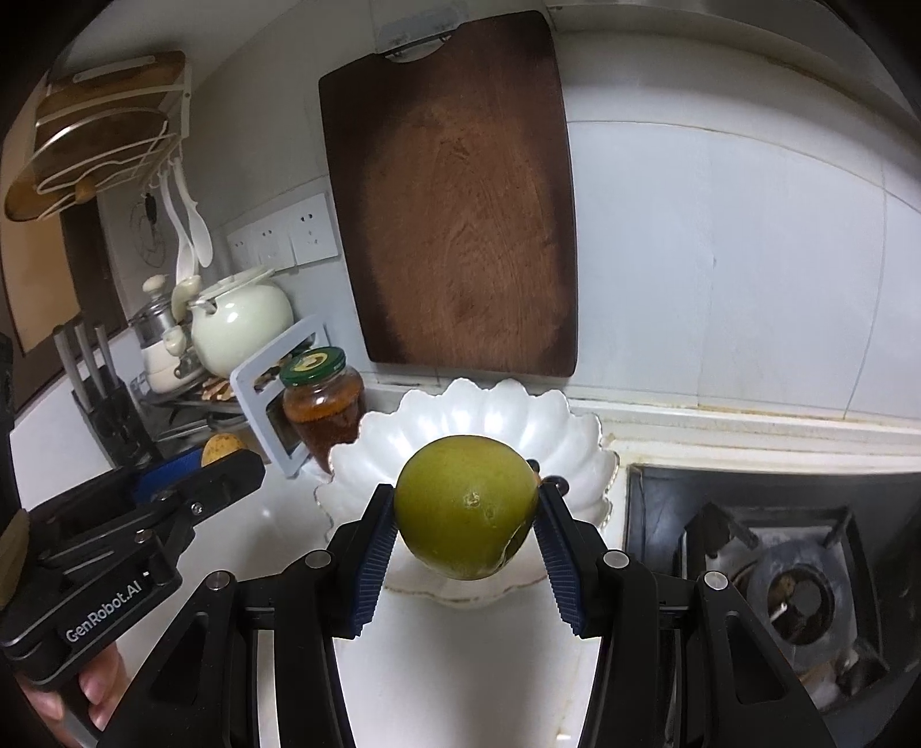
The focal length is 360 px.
**Question:** check: width of the large green citrus fruit < 10 centimeters? Yes or no?
**Answer:** yes

**Question:** What's the z-distance of the large green citrus fruit from the camera, in centimeters? Digits only.
**Answer:** 9.6

